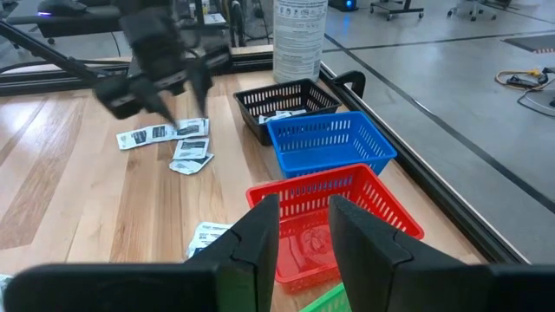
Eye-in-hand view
What depth would a depth sensor at the camera report for the point at x=27, y=250? In inches, please.

~12.2 in.

what is distance of the point at x=153, y=207 to the camera
In inches, please.

~14.1 in.

Distance from camera to the point at x=35, y=171: does it exceed 10 in? Answer yes or no.

Yes.

What is the Euclidean distance between the point at x=35, y=171 and the point at x=153, y=207? In inches, please.

~8.1 in.

What is the depth value of the point at x=168, y=185? In inches, please.

~15.3 in.

How far is the point at x=141, y=288 located from the point at x=27, y=250? In inches, please.

~15.3 in.

i need the depth for the point at x=293, y=182
In inches, please.

~12.6 in.

Figure out whether the point at x=385, y=70 or the point at x=141, y=288 is nearer the camera.

The point at x=141, y=288.

